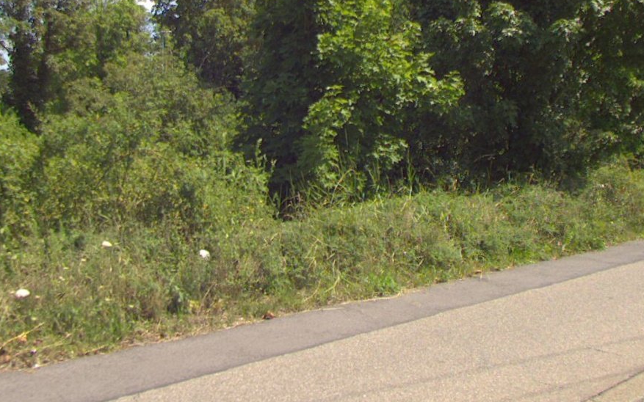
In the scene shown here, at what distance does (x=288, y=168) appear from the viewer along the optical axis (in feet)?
25.9

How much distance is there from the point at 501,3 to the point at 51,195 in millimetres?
6329

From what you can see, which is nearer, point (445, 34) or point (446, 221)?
point (446, 221)

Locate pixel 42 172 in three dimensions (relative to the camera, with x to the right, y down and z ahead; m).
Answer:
(-2.42, -0.22, 6.05)

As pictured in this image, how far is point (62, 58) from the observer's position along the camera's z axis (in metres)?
37.3

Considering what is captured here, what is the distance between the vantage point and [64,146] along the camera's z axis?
6.30 m

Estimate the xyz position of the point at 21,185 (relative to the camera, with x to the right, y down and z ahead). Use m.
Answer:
(-2.33, -0.11, 5.43)

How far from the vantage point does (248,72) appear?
8.95 meters

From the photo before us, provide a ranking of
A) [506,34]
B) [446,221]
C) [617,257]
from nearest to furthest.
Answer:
[446,221] < [617,257] < [506,34]

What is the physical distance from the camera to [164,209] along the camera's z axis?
20.4 ft

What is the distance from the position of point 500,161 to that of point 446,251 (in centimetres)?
492

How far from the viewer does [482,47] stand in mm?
9924

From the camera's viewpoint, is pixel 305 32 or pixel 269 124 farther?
pixel 269 124

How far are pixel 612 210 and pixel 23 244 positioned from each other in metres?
7.87

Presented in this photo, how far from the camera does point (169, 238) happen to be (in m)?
5.66

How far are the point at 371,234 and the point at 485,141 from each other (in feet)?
18.3

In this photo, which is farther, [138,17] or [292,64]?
[138,17]

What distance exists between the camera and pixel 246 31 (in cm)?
923

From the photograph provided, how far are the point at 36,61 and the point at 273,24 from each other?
1114 inches

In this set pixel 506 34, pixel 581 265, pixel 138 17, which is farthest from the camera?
pixel 138 17

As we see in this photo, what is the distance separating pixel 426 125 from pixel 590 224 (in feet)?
10.1

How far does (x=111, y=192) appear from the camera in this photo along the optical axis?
5.73 metres

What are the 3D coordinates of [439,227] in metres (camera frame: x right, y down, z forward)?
(1.11, 0.23, 7.35)
